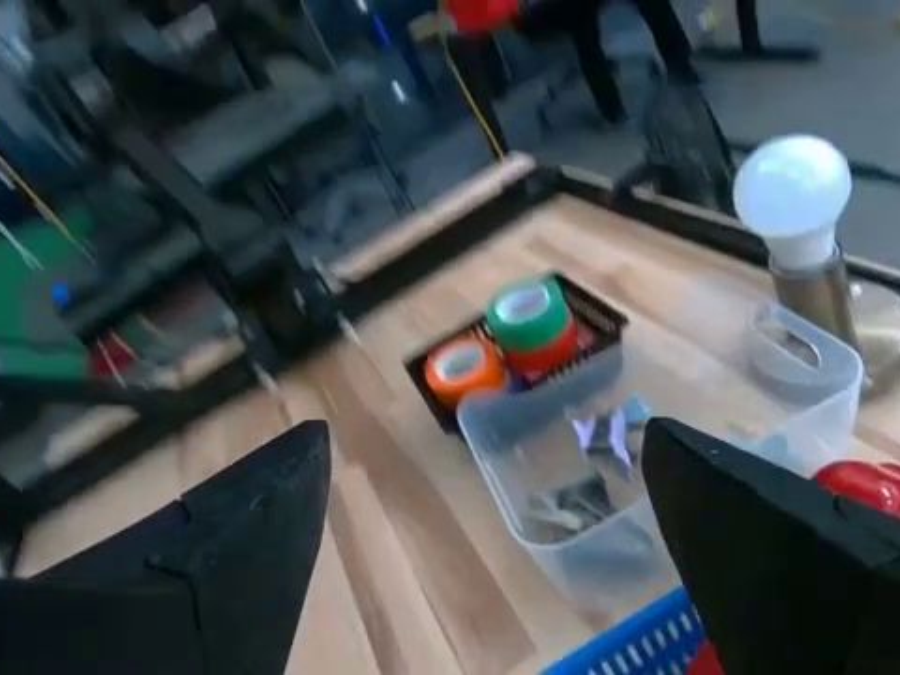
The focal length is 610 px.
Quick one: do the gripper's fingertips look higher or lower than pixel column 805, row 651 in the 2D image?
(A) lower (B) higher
(B) higher
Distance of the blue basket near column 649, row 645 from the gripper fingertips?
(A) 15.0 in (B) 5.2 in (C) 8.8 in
(C) 8.8 in
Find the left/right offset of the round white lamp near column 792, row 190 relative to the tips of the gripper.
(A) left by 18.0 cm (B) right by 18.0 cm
(B) right by 18.0 cm
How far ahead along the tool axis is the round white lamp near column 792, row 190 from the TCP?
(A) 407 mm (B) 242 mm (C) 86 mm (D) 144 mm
(B) 242 mm
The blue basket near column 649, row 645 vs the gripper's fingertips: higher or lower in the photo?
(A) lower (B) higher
(A) lower
